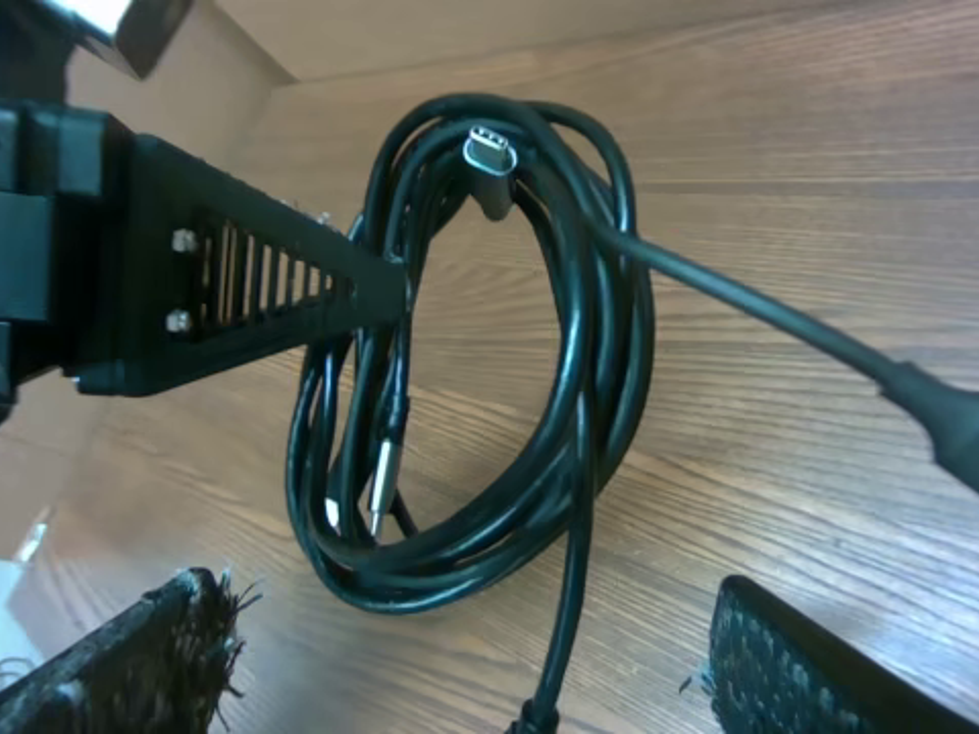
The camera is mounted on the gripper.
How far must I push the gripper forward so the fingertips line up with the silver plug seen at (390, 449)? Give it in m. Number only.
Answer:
0.099
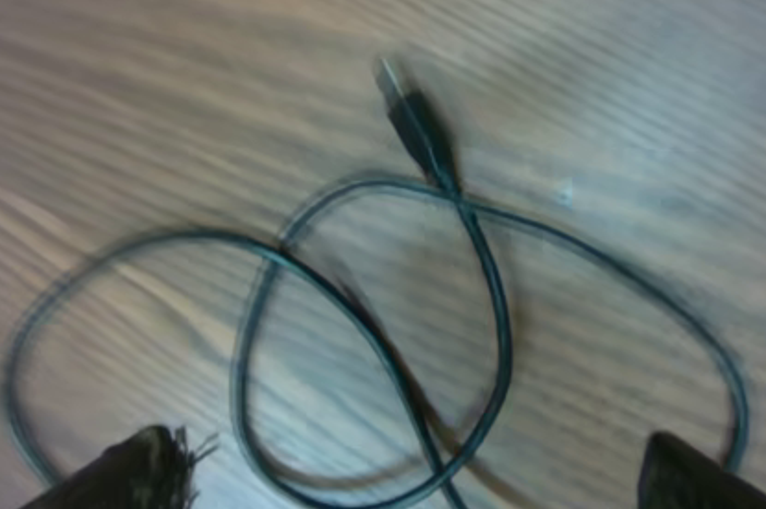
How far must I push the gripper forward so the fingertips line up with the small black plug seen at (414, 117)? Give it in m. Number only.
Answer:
0.134
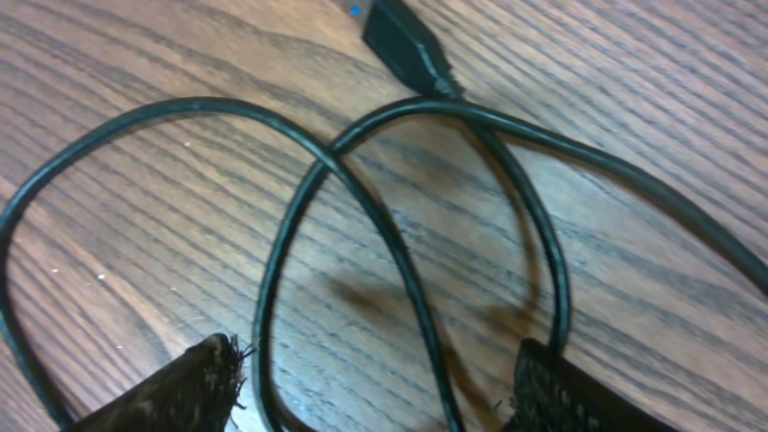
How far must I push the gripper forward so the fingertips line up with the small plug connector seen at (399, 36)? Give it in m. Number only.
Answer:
0.053
